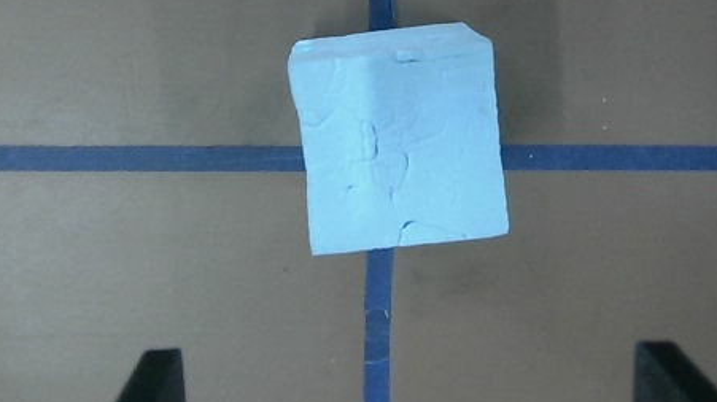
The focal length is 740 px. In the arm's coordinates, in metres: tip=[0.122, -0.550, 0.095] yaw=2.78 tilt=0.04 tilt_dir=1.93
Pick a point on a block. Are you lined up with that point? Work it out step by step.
Block: pixel (398, 110)
Where the gripper would land: (385, 258)
Gap right in the picture ≈ 0.005 m
Gap up in the picture ≈ 0.044 m
Picture right, in the arm's axes = (cos(yaw), sin(yaw)) = (cos(2.78), sin(2.78)) = (-0.935, 0.354)
Picture up, in the arm's axes = (-sin(yaw), cos(yaw)) = (-0.354, -0.935)
Move = gap right * picture right + gap up * picture up = 0.005 * (-0.935, 0.354) + 0.044 * (-0.354, -0.935) = (-0.020, -0.039) m
Goal = tip + move = (0.122, -0.550) + (-0.020, -0.039) = (0.102, -0.589) m
Length of the move = sqrt((-0.020)^2 + (-0.039)^2) = 0.044 m
Lined up (within 0.02 m)? 0.044 >= 0.02, so no
